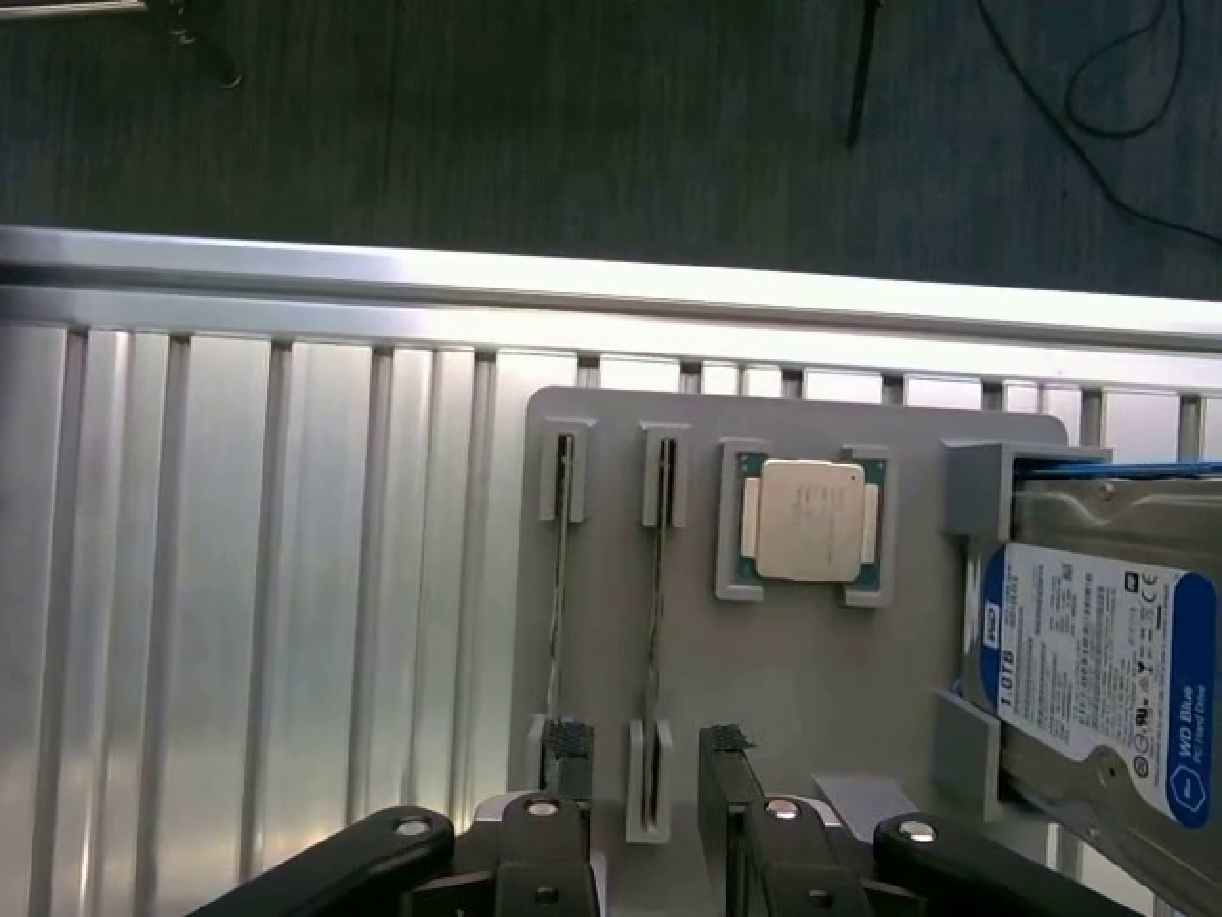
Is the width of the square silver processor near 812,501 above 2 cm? yes
